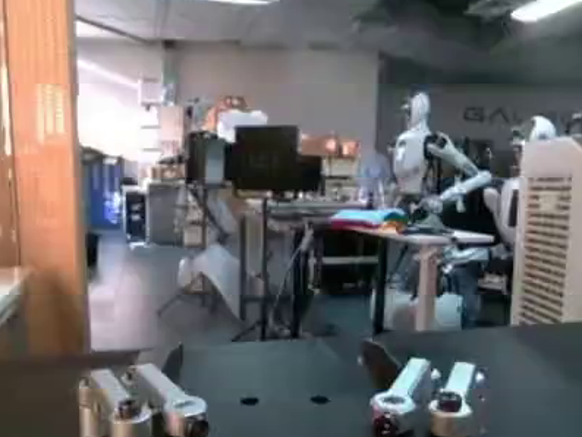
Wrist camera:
<question>What's the distance from my viewpoint to point <556, 72>?</question>
<answer>656 cm</answer>
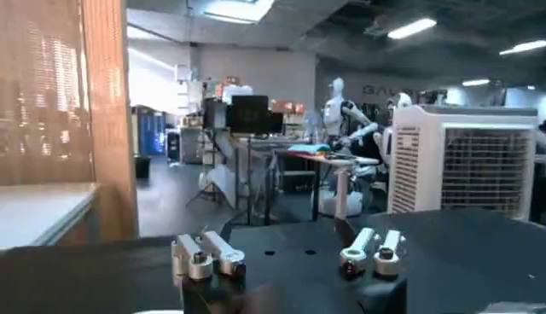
<question>What's the distance from my viewpoint to point <150, 181>?</question>
<answer>457 cm</answer>
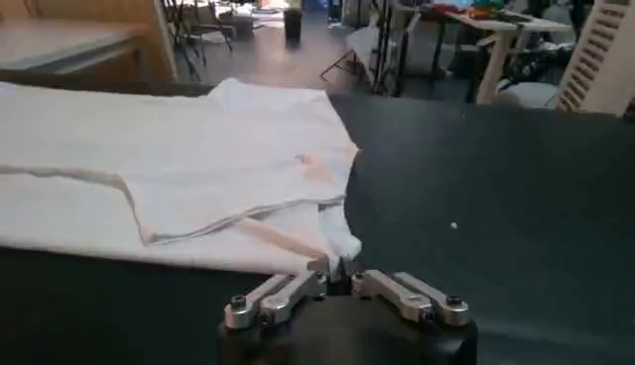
<question>What's the distance from my viewpoint to point <55, 42>?</question>
<answer>88 cm</answer>
